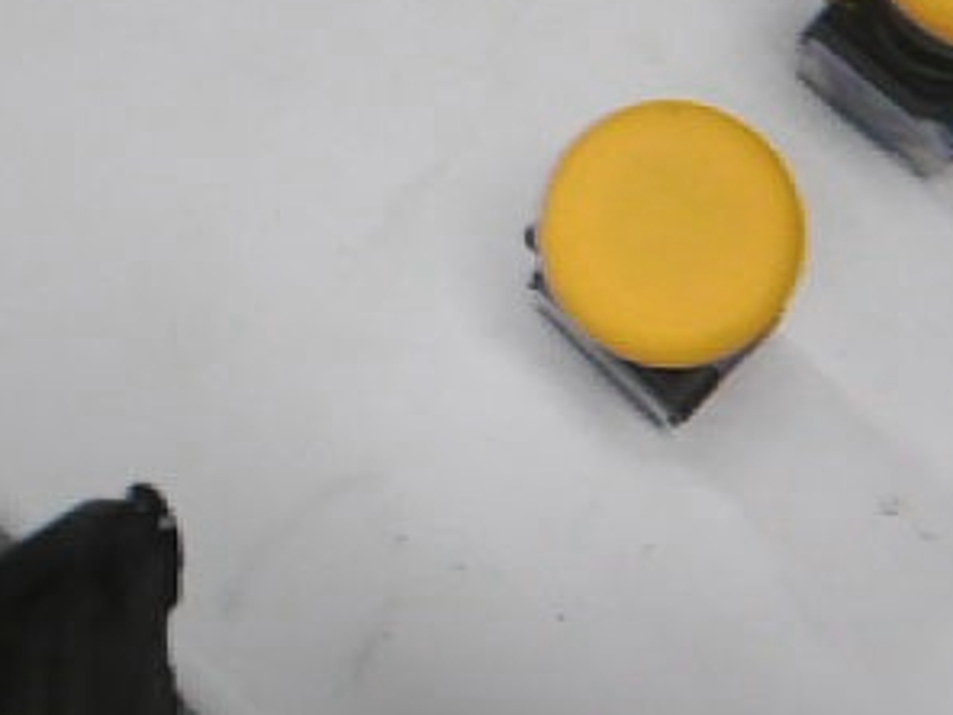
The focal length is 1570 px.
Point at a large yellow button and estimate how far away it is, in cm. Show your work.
Location: (674, 217)
Endpoints: (555, 176), (791, 294)
Apparent size = √((791 − 555)² + (294 − 176)²) = 264 px
True size ≈ 3.7 cm
Depth = focal length × true size ÷ apparent size = 1570 × 3.7 ÷ 264 = 22.0 cm
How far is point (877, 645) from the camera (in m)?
0.28
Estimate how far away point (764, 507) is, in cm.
28.7
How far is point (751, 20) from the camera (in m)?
0.31
